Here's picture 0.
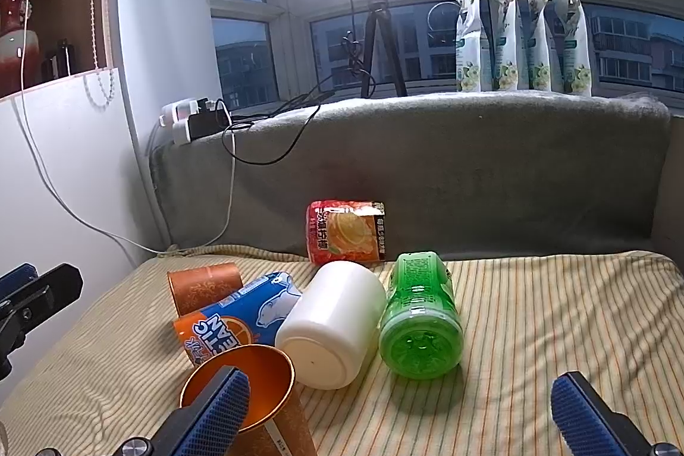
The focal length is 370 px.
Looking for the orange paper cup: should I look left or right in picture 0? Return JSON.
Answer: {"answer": "left"}
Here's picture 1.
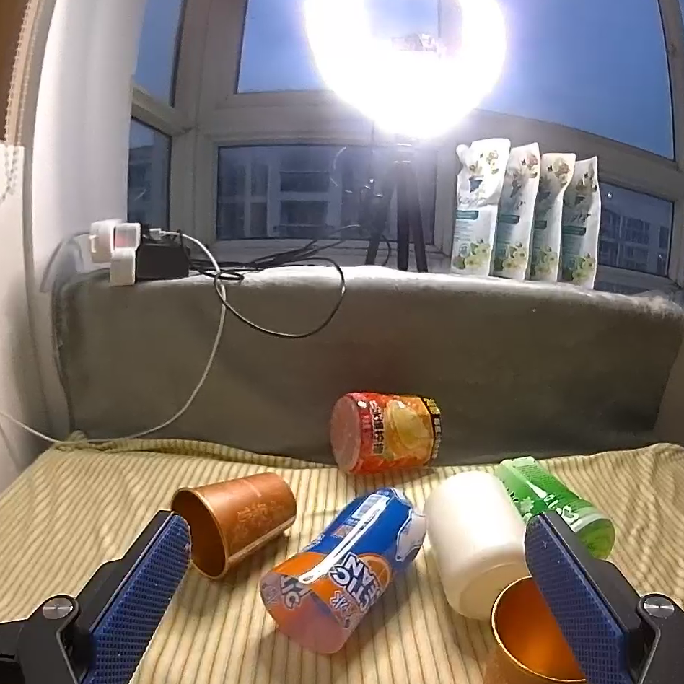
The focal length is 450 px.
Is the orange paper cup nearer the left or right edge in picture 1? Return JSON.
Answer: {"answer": "right"}
